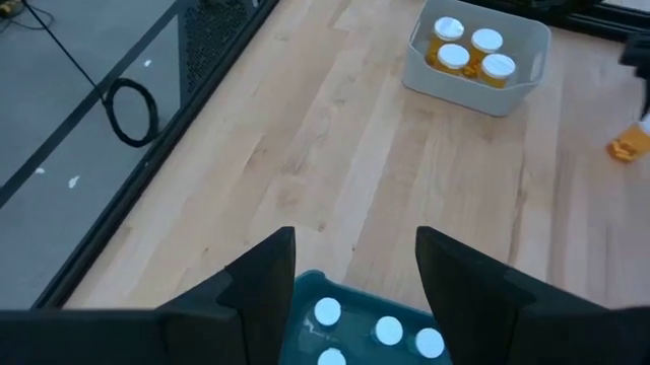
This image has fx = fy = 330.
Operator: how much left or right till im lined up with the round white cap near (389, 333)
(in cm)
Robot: The TCP must translate sideways to align with the round white cap near (389, 333), by 5 cm to the right.
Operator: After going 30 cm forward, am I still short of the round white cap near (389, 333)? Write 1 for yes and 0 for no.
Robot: 0
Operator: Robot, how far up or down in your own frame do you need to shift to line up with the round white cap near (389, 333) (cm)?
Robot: The TCP, moving up or down in the tool frame to center on the round white cap near (389, 333), needs to go 19 cm down.
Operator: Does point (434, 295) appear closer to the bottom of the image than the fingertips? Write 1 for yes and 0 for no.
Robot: 1.
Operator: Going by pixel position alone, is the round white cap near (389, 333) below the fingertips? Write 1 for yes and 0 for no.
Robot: 1.
